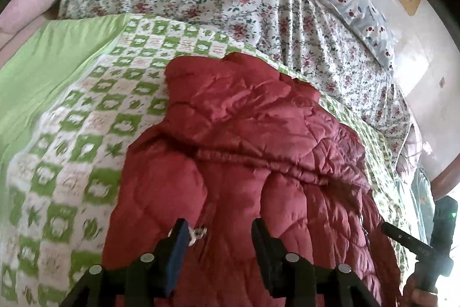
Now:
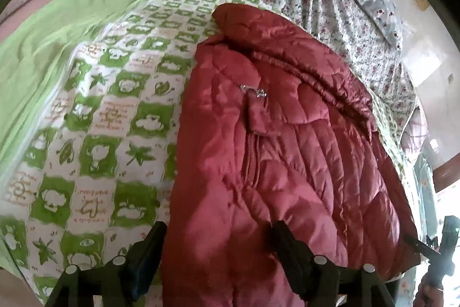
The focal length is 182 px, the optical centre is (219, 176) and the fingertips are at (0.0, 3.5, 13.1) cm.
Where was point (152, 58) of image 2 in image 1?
[79, 179]
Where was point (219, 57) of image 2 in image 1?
[147, 178]
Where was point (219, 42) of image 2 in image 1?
[155, 140]
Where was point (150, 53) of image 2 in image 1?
[77, 169]
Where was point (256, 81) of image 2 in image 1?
[196, 208]
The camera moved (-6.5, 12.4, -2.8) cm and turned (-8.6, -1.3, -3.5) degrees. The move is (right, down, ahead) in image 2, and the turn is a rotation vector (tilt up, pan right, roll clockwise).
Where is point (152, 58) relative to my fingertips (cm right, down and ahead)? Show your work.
Same point in image 1: (79, 179)
Lens distortion: too large to triangulate
Depth by eye ≈ 19.1 cm
Right of the camera ≈ -8.8 cm
Down from the camera ≈ -15.5 cm
From the fingertips = (right, down, depth) − fingertips = (-8.8, -15.5, 19.1) − (0.0, 3.5, 13.1) = (-8.8, -19.0, 6.0) cm
Between the fingers? no
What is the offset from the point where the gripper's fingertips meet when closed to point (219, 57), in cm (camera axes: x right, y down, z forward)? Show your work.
Same point in image 1: (147, 178)
Lens distortion: too large to triangulate
Depth by eye ≈ 19.4 cm
Right of the camera ≈ 0.0 cm
Down from the camera ≈ -14.9 cm
From the fingertips = (right, down, depth) − fingertips = (0.0, -14.9, 19.4) − (0.0, 3.5, 13.1) = (0.0, -18.4, 6.3) cm
Between the fingers? no
